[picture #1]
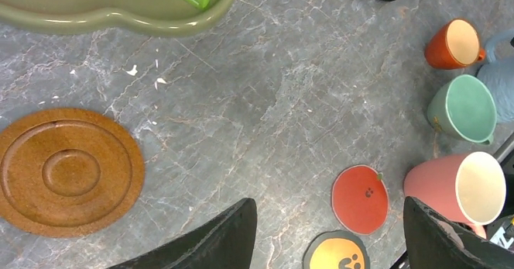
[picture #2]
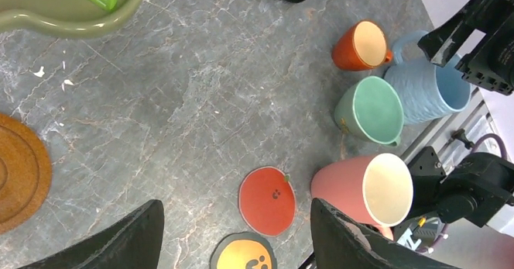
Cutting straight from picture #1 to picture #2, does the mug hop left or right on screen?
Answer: left
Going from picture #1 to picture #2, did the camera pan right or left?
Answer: right
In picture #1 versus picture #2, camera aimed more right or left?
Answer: left
